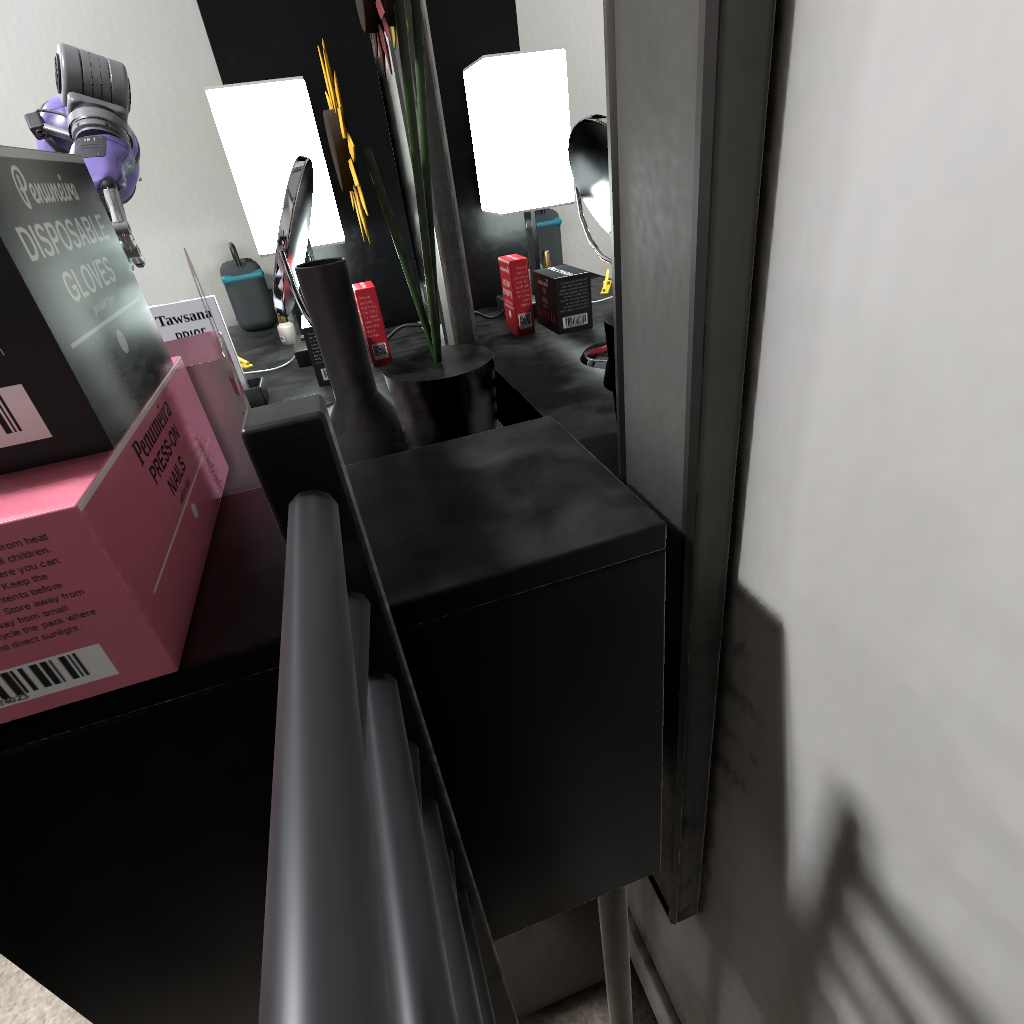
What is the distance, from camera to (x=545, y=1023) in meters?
0.830

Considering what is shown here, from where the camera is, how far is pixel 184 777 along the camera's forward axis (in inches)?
9.81

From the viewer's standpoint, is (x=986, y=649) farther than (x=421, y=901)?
Yes

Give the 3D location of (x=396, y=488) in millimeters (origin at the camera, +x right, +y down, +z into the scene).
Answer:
(-65, -13, 326)

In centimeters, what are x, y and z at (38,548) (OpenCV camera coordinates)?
(-15.1, 1.2, 18.5)

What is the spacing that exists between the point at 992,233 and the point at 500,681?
242mm

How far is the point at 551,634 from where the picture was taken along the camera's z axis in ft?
0.903

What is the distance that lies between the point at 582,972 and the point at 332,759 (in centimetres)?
97.0

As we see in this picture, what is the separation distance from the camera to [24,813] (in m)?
0.233

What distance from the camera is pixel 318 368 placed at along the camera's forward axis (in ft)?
2.746

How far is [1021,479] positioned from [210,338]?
18.70 inches

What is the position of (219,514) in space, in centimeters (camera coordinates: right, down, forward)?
(-16.4, 0.1, 32.6)

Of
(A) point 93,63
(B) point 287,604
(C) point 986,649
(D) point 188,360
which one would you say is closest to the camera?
(B) point 287,604

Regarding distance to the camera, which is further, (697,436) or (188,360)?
(188,360)

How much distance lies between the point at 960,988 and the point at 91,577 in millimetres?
384

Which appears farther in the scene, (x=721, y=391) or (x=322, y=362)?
(x=322, y=362)

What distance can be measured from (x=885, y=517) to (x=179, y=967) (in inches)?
16.07

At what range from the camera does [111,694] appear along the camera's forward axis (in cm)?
22.0

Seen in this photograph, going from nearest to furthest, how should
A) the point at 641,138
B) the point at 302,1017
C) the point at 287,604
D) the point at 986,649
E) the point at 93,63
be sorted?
1. the point at 302,1017
2. the point at 287,604
3. the point at 986,649
4. the point at 641,138
5. the point at 93,63

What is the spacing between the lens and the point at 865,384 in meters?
0.214

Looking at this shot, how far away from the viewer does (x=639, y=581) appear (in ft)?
0.906

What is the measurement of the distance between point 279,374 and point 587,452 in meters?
0.755

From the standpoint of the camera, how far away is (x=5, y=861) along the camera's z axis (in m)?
0.242
